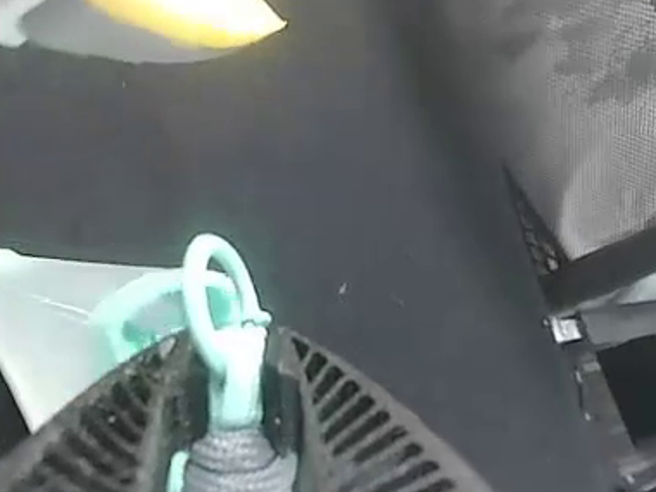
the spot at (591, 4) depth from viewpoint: 695 millimeters.
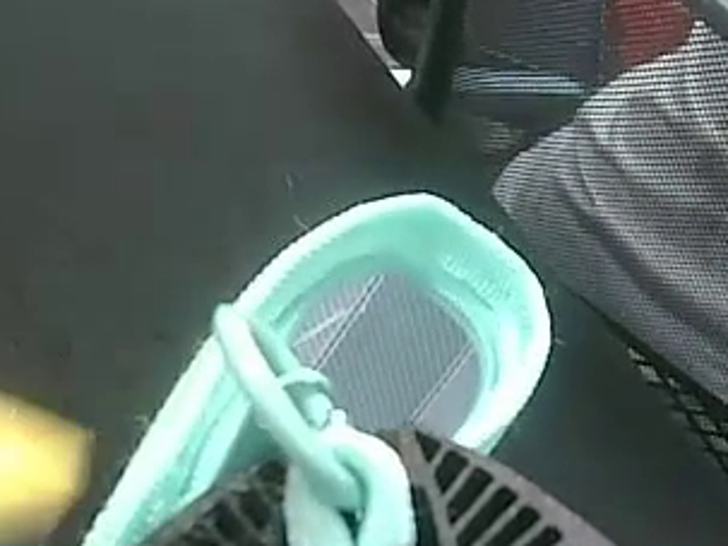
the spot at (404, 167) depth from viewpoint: 591 millimeters.
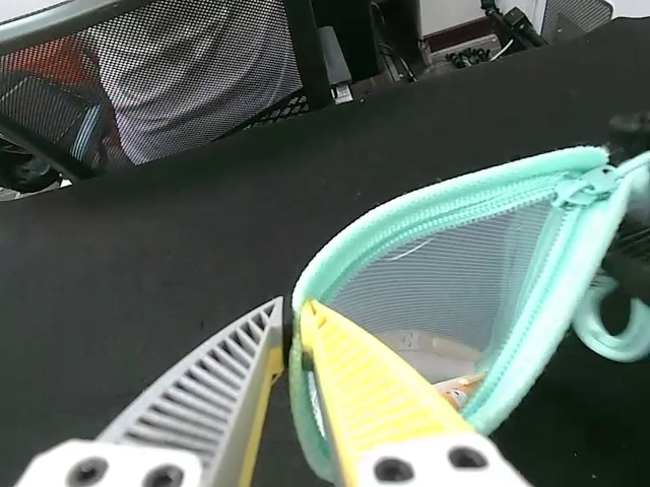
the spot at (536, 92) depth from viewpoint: 392 millimeters.
